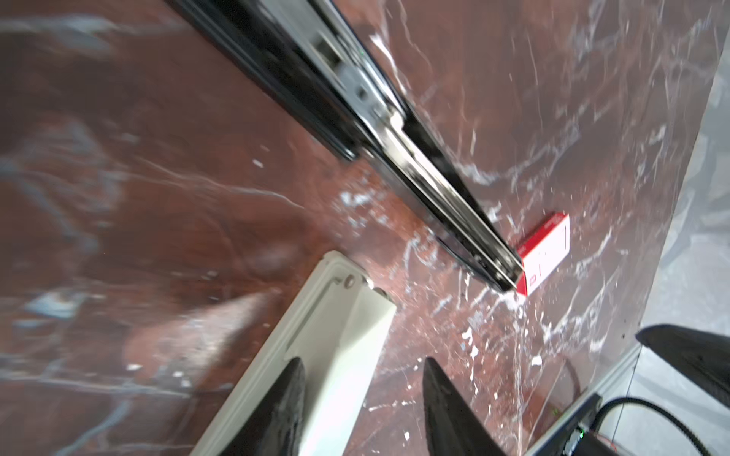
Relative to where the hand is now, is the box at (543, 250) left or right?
right

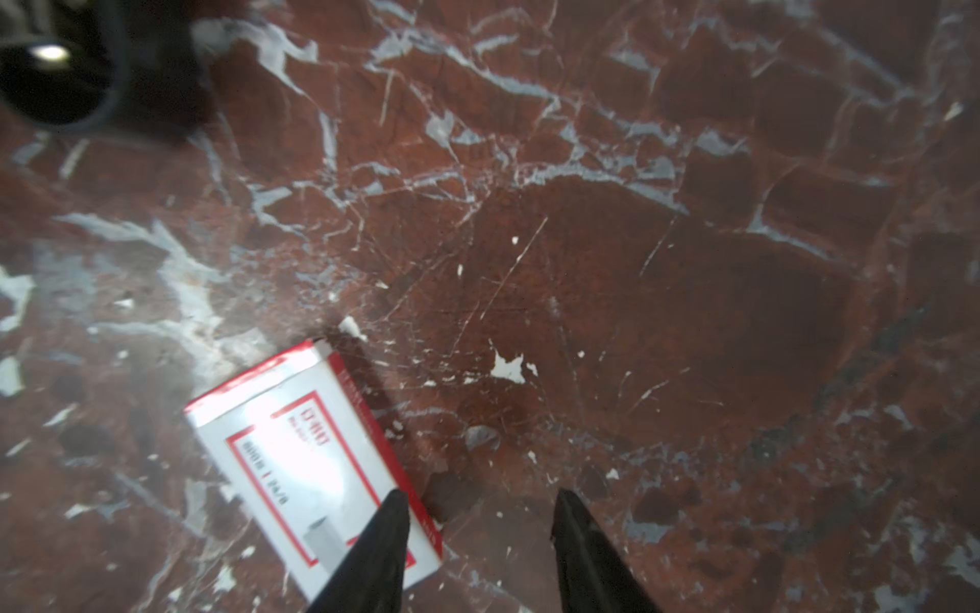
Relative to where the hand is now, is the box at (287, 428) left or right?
left

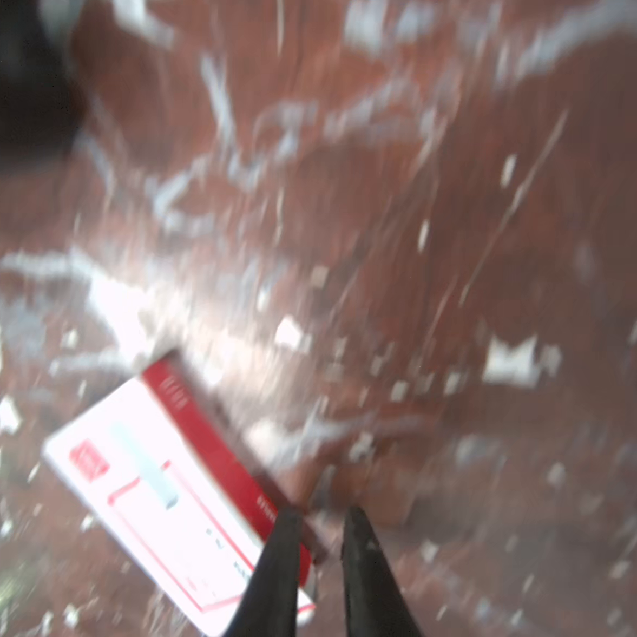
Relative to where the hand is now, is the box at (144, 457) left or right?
left

